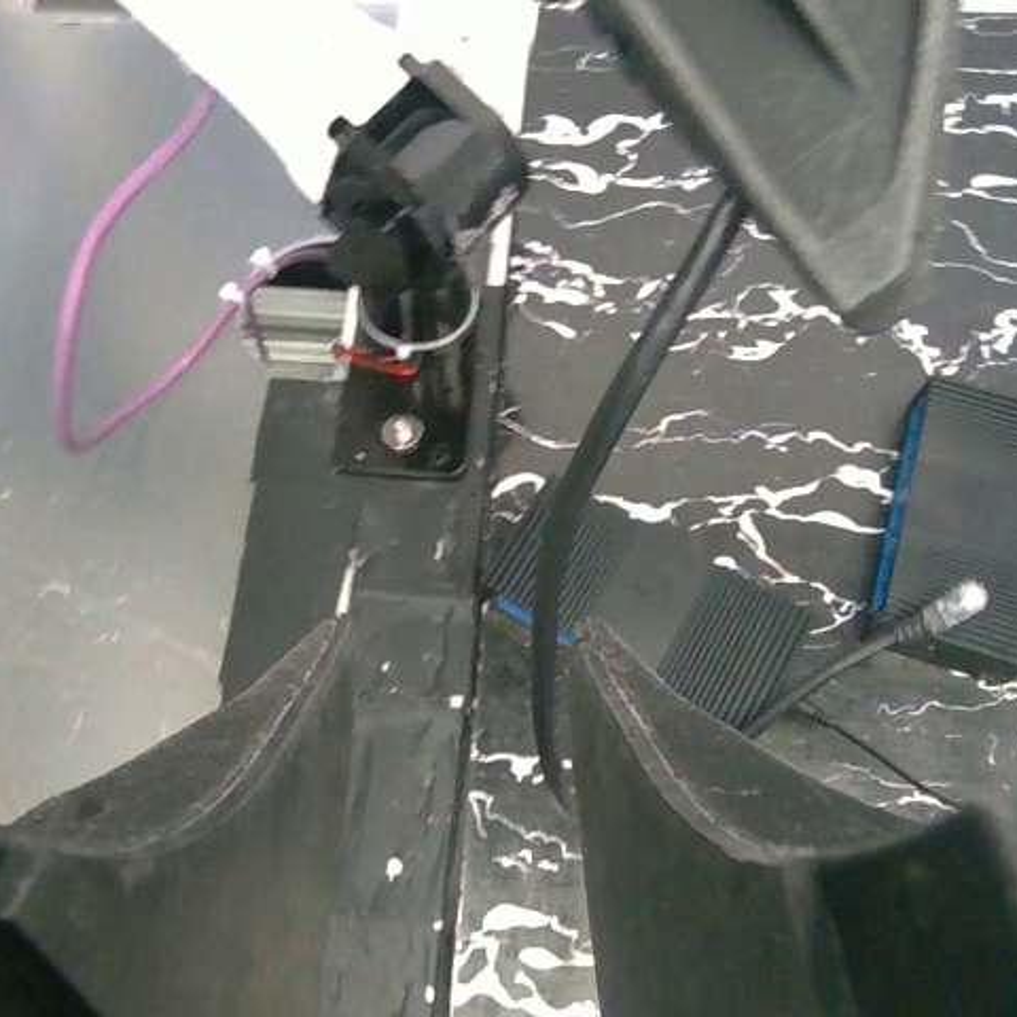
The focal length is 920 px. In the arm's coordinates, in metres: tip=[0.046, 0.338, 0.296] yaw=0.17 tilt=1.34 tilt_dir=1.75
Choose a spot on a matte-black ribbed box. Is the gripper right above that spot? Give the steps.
Matte-black ribbed box: at (984, 439)
Spot straight below the gripper: (481, 848)
Error right in the picture ~ 0.248 m
Error up in the picture ~ 0.179 m
Picture right, in the arm's axes = (cos(yaw), sin(yaw)) = (cos(0.17), sin(0.17)) = (0.986, 0.169)
Picture up, in the arm's axes = (-sin(yaw), cos(yaw)) = (-0.169, 0.986)
Move = error right * picture right + error up * picture up = 0.248 * (0.986, 0.169) + 0.179 * (-0.169, 0.986) = (0.214, 0.218) m
New position = tip + move = (0.046, 0.338) + (0.214, 0.218) = (0.260, 0.556) m
Length of the move = sqrt(0.214**2 + 0.218**2) = 0.305 m
Lined up (within 0.02 m)? 0.305 >= 0.02, so no
